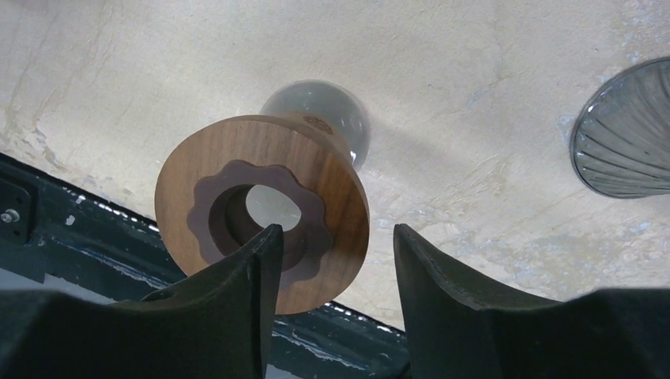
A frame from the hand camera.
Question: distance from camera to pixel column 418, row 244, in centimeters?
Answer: 11.5 centimeters from the camera.

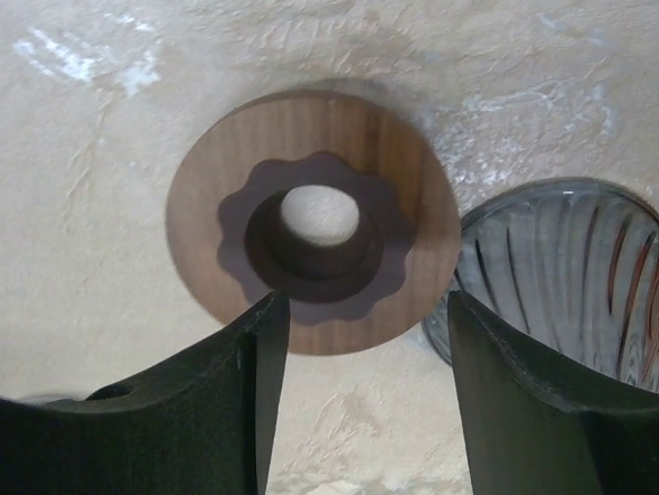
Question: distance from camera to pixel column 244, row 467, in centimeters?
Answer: 9.9 centimeters from the camera.

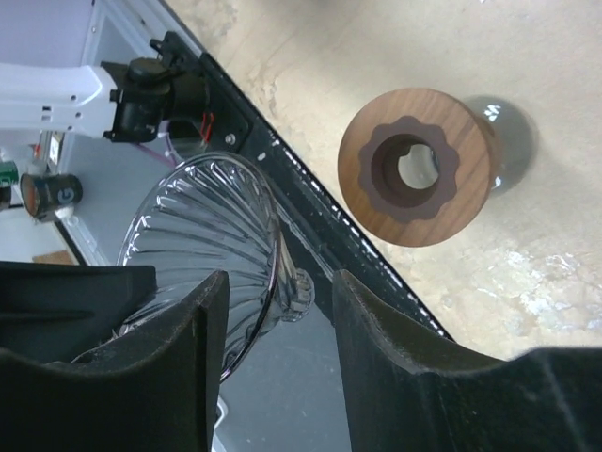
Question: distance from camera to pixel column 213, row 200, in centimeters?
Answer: 19.8 centimeters from the camera.

